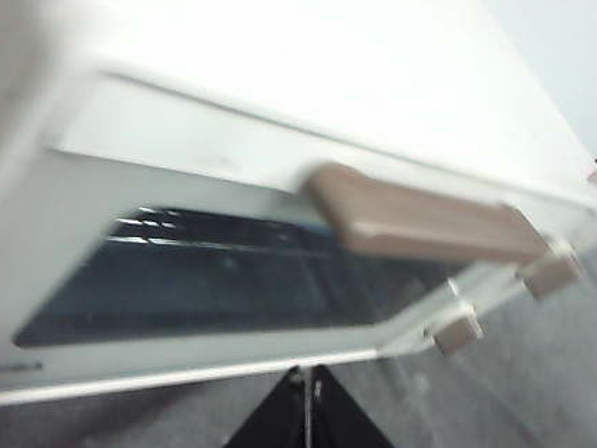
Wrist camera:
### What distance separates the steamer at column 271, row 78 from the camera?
About 157 mm from the camera.

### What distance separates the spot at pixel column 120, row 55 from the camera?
About 125 mm from the camera.

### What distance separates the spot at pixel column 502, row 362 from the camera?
About 623 mm from the camera.

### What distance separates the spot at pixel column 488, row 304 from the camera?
About 424 mm from the camera.

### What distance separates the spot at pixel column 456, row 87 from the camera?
About 271 mm from the camera.

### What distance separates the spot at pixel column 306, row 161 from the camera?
About 180 mm from the camera.

